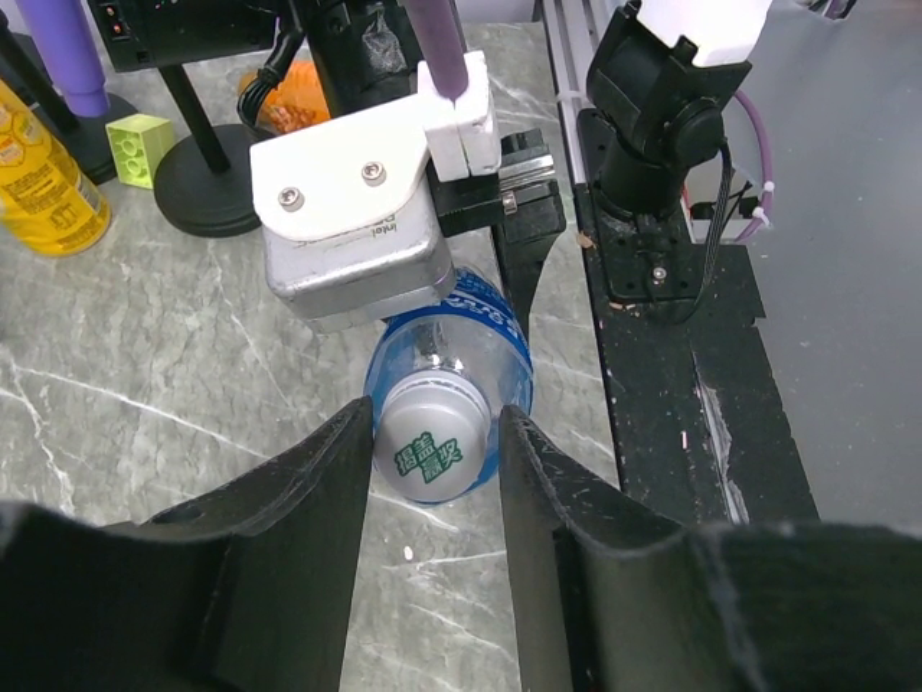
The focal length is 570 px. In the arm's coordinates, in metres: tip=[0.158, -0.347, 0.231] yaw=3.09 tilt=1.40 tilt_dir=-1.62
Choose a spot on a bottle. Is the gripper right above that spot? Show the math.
Bottle: pixel (453, 359)
Going straight down, the gripper lands at: (436, 416)
Offset right in the picture ~ 0.004 m
Offset up in the picture ~ 0.018 m
Picture right, in the arm's axes = (cos(yaw), sin(yaw)) = (cos(3.09), sin(3.09)) = (-0.999, 0.052)
Picture up, in the arm's axes = (-sin(yaw), cos(yaw)) = (-0.052, -0.999)
Move = offset right * picture right + offset up * picture up = 0.004 * (-0.999, 0.052) + 0.018 * (-0.052, -0.999) = (-0.005, -0.018) m
Target = tip + move = (0.158, -0.347) + (-0.005, -0.018) = (0.153, -0.365) m
Length of the move = sqrt((-0.005)**2 + (-0.018)**2) = 0.019 m
Lined up (within 0.02 m)? 0.019 < 0.02, so yes
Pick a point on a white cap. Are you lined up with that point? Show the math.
White cap: pixel (434, 428)
Going straight down, the gripper lands at: (436, 416)
Offset right in the picture ~ -0.001 m
Offset up in the picture ~ -0.005 m
Picture right, in the arm's axes = (cos(yaw), sin(yaw)) = (cos(3.09), sin(3.09)) = (-0.999, 0.052)
Picture up, in the arm's axes = (-sin(yaw), cos(yaw)) = (-0.052, -0.999)
Move = offset right * picture right + offset up * picture up = -0.001 * (-0.999, 0.052) + (-0.005) * (-0.052, -0.999) = (0.001, 0.005) m
Target = tip + move = (0.158, -0.347) + (0.001, 0.005) = (0.159, -0.342) m
Length of the move = sqrt(0.001**2 + 0.005**2) = 0.005 m
Lined up (within 0.02 m)? 0.005 < 0.02, so yes
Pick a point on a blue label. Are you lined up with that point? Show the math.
Blue label: pixel (476, 302)
Going straight down, the gripper lands at: (436, 416)
Offset right in the picture ~ 0.011 m
Offset up in the picture ~ 0.043 m
Picture right, in the arm's axes = (cos(yaw), sin(yaw)) = (cos(3.09), sin(3.09)) = (-0.999, 0.052)
Picture up, in the arm's axes = (-sin(yaw), cos(yaw)) = (-0.052, -0.999)
Move = offset right * picture right + offset up * picture up = 0.011 * (-0.999, 0.052) + 0.043 * (-0.052, -0.999) = (-0.013, -0.042) m
Target = tip + move = (0.158, -0.347) + (-0.013, -0.042) = (0.145, -0.389) m
Length of the move = sqrt((-0.013)**2 + (-0.042)**2) = 0.044 m
Lined up (within 0.02 m)? 0.044 >= 0.02, so no
